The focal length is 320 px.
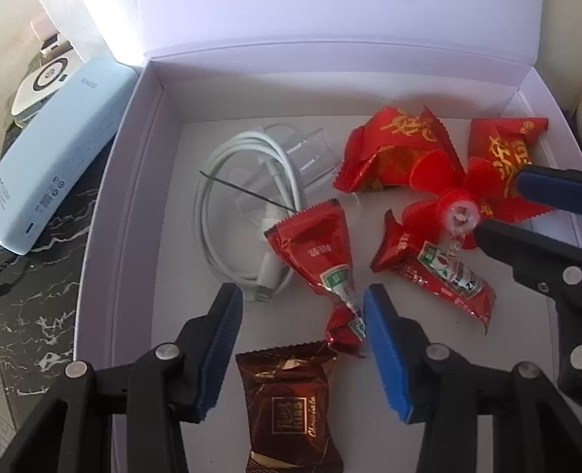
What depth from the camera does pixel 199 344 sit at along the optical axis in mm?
84

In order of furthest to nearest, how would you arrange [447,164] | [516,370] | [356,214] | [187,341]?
[356,214]
[447,164]
[187,341]
[516,370]

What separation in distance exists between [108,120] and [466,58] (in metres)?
0.223

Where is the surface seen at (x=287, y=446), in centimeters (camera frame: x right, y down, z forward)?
(-0.2, 8.8, 11.3)

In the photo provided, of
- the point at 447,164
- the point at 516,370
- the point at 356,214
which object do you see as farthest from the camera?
the point at 356,214

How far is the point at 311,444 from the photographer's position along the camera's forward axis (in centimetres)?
11.4

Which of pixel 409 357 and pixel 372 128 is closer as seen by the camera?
pixel 409 357

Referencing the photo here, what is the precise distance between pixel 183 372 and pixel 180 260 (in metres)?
0.090

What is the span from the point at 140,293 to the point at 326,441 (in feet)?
0.347

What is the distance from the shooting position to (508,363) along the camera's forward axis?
0.130 meters

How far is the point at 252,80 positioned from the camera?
155 millimetres

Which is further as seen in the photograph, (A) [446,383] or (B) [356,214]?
(B) [356,214]

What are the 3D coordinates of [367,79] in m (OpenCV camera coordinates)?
(0.041, -0.085, 0.155)

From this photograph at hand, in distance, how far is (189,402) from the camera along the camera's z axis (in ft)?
0.218

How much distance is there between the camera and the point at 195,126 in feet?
0.604

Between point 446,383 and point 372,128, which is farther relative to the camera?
point 372,128

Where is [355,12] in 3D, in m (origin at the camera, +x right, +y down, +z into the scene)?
(0.030, -0.105, 0.122)

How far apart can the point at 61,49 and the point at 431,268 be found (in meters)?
0.356

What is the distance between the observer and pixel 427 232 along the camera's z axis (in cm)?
13.7

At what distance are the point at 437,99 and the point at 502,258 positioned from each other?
11.1 centimetres

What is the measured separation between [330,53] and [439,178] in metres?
0.081

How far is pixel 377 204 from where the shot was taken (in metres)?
0.162

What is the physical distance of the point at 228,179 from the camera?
169 mm
